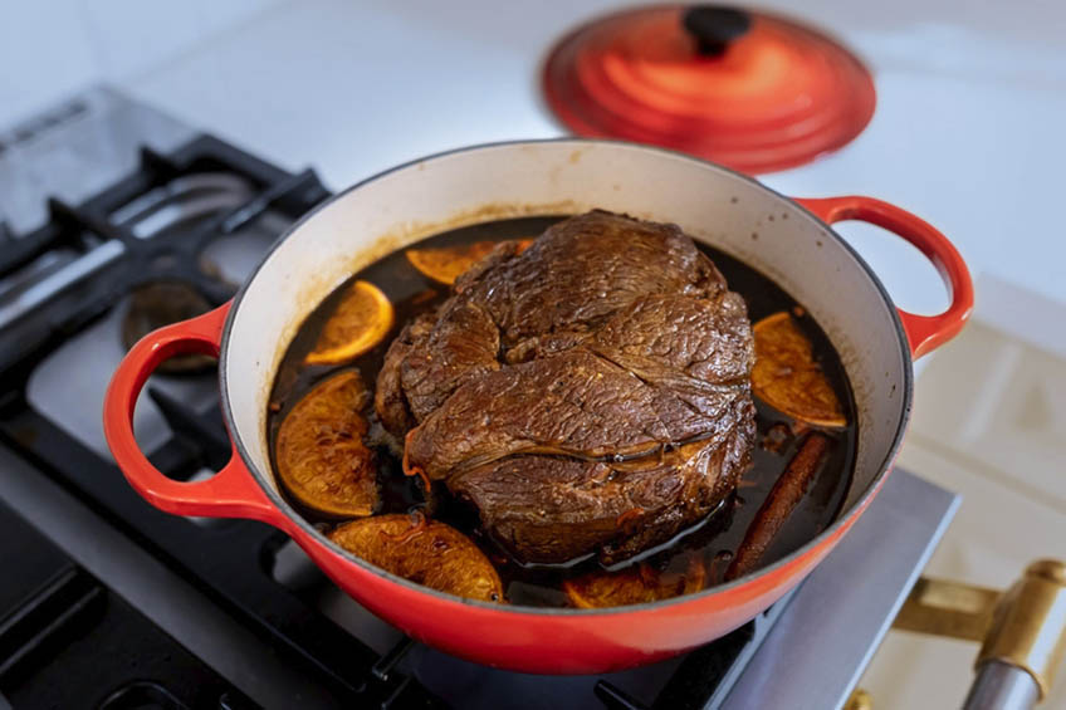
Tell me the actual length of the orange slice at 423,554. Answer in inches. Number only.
2.7

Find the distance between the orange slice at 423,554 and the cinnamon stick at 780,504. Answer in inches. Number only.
5.9

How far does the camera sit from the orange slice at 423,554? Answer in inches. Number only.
22.8

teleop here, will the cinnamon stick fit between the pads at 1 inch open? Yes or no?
Yes

